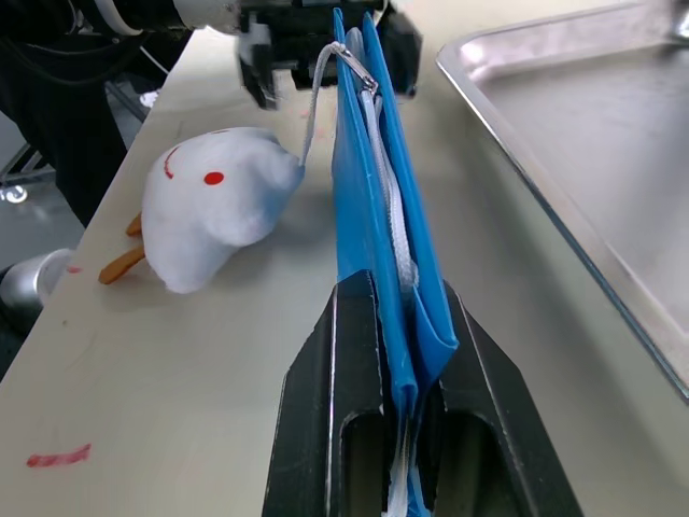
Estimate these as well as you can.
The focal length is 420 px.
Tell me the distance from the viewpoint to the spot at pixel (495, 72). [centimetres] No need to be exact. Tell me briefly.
The distance between the lens and the spot at pixel (495, 72) is 29 cm.

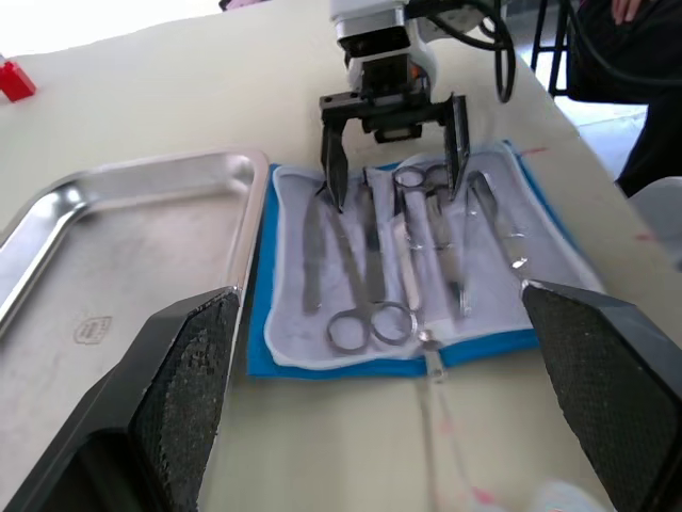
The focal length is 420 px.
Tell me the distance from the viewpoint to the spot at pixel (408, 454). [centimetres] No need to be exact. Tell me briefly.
The distance between the lens and the spot at pixel (408, 454) is 18 cm.

